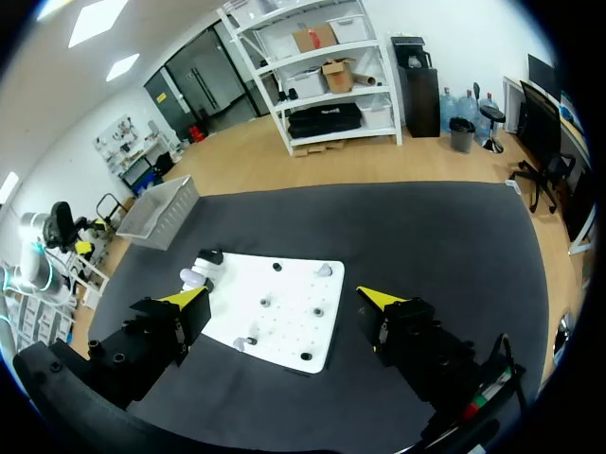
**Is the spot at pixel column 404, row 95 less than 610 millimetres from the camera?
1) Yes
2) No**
2)

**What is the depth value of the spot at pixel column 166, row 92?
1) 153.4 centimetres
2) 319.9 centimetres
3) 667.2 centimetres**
2)

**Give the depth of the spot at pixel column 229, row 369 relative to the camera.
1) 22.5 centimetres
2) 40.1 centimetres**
1)

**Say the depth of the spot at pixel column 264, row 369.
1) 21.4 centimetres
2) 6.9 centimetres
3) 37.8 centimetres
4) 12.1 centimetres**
1)

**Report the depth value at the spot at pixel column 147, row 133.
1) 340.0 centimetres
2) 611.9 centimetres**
1)

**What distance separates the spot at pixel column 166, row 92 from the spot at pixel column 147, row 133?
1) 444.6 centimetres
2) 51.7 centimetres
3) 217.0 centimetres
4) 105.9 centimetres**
4)

